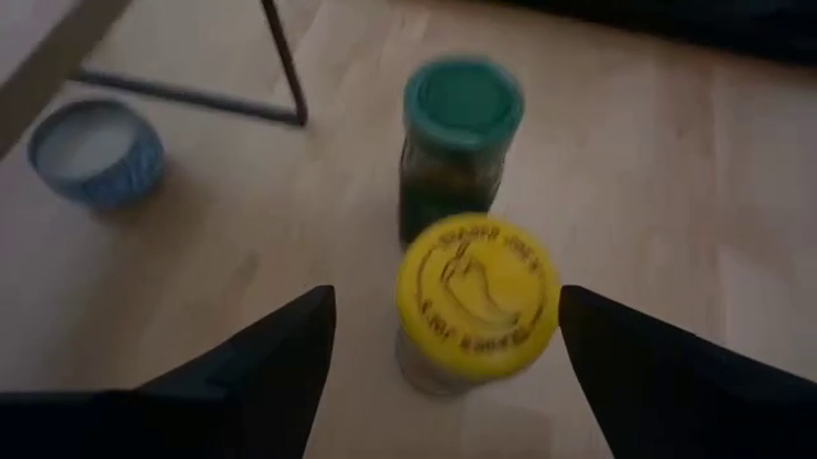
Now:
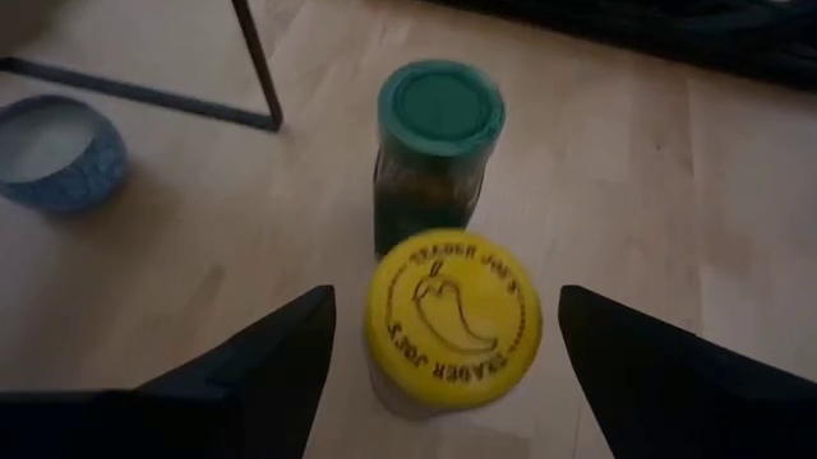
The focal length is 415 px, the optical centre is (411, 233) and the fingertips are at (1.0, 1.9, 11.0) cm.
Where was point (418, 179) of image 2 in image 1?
[442, 168]
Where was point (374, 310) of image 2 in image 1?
[405, 290]
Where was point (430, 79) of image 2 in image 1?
[452, 73]
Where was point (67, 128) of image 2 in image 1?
[111, 129]
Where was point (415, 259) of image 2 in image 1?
[442, 242]
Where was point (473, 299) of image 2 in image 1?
[497, 277]
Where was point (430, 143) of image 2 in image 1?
[454, 133]
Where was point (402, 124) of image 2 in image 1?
[427, 116]
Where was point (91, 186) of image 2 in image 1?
[133, 182]
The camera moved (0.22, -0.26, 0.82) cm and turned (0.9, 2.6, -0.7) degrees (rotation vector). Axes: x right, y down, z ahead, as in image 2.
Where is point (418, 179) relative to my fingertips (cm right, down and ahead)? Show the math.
Same point in image 1: (442, 168)
Lens distortion: small
Corrected for the turn = (442, 168) rotated by (-0.9, -2.6, 0.7) degrees = (424, 175)
Shift in x = 424 - 418 = 6 px, too small to triangulate
Depth ≈ 13.8 cm
Right of the camera = (x - centre x) × depth / focal length = (418 - 411) × 13.8 / 415 = 0.2 cm
Down from the camera = (y - centre y) × depth / focal length = (179 - 233) × 13.8 / 415 = -1.8 cm
Offset = (right, down, depth) - fingertips = (0.2, -1.8, 13.8) - (1.0, 1.9, 11.0) = (-0.8, -3.7, 2.8) cm
Would the fingertips close on that exact spot? no
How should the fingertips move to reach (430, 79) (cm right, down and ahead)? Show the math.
Same point in image 1: (452, 73)
Lens distortion: small
Corrected for the turn = (452, 73) rotated by (-0.9, -2.6, 0.7) degrees = (435, 81)
Shift in x = 435 - 430 = 5 px, too small to triangulate
Depth ≈ 14.0 cm
Right of the camera = (x - centre x) × depth / focal length = (430 - 411) × 14.0 / 415 = 0.6 cm
Down from the camera = (y - centre y) × depth / focal length = (79 - 233) × 14.0 / 415 = -5.2 cm
Offset = (right, down, depth) - fingertips = (0.6, -5.2, 14.0) - (1.0, 1.9, 11.0) = (-0.4, -7.1, 3.0) cm
Would the fingertips close on that exact spot? no
